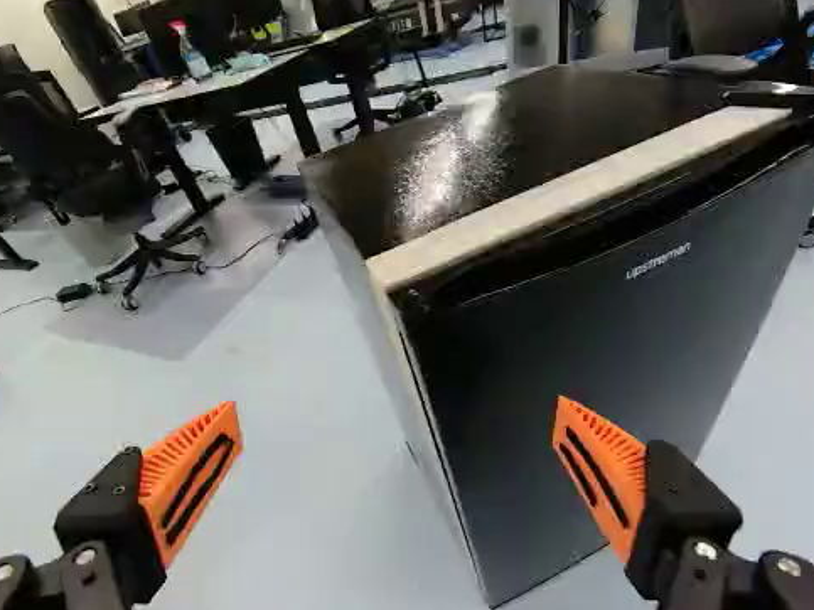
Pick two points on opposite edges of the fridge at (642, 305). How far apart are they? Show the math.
Real size ≈ 68.2 cm
Opposite edges: (549, 68), (700, 450)
Size in the image = √((700 − 549)² + (450 − 68)²) = 411 px
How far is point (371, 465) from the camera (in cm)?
109.9
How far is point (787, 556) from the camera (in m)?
0.104
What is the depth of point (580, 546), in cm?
76.8
